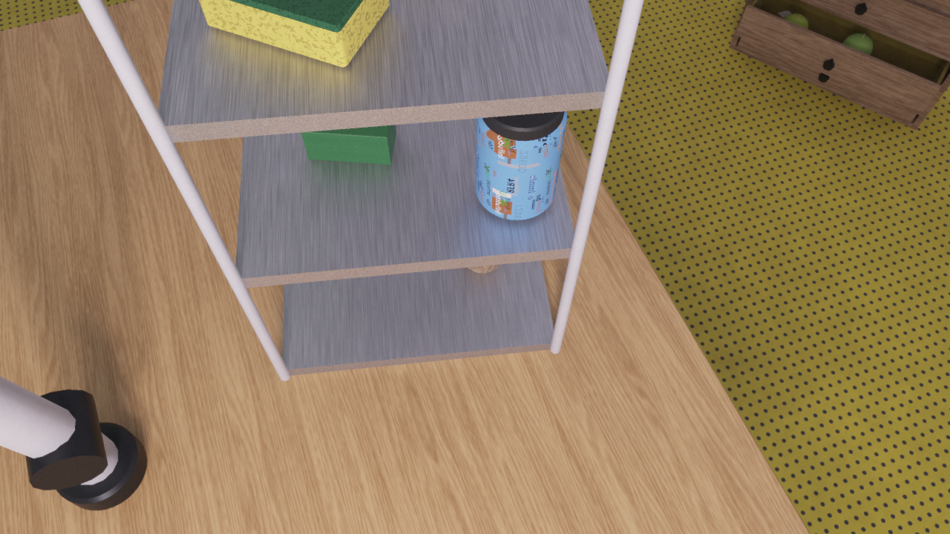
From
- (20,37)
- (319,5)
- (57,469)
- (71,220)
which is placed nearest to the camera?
(319,5)

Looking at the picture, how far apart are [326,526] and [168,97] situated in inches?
18.00

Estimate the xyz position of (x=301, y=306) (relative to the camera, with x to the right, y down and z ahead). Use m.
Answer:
(-0.200, 0.046, 0.879)

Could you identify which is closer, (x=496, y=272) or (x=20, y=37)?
(x=496, y=272)

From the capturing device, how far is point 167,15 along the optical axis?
1.16 metres

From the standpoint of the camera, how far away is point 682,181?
193.2cm

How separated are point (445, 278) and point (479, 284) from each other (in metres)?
0.04

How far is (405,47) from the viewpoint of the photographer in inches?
21.25

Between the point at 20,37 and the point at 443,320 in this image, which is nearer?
the point at 443,320

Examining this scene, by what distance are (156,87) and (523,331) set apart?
0.64m

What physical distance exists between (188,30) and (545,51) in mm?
257

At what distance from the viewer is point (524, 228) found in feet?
2.29

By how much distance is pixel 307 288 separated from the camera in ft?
2.92

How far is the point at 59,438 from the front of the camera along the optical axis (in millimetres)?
670

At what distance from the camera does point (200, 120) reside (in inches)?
19.80

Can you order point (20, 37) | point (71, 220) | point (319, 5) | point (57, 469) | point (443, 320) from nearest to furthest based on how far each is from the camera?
point (319, 5)
point (57, 469)
point (443, 320)
point (71, 220)
point (20, 37)

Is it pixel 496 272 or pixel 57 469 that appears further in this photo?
pixel 496 272

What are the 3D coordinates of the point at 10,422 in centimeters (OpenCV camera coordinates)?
(-37.5, 12.6, 61.5)

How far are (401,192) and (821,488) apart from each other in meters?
1.23

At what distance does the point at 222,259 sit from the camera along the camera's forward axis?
0.63 metres

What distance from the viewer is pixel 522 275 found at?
90.3cm

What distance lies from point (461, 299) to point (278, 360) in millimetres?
216

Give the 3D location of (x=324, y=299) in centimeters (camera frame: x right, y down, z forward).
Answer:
(-17.4, 3.7, 88.4)
